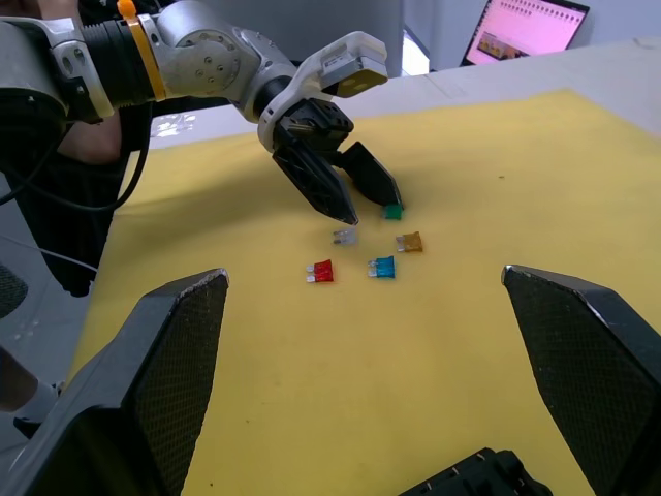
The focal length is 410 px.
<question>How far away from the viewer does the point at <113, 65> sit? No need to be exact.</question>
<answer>0.29 meters</answer>
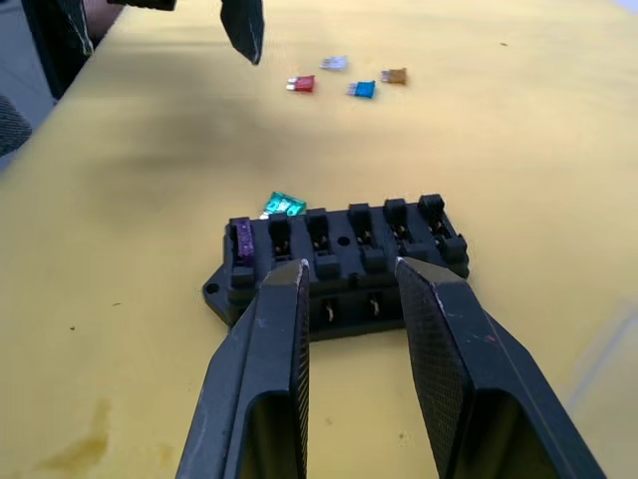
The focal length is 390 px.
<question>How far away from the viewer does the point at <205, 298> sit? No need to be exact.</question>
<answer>0.16 meters</answer>
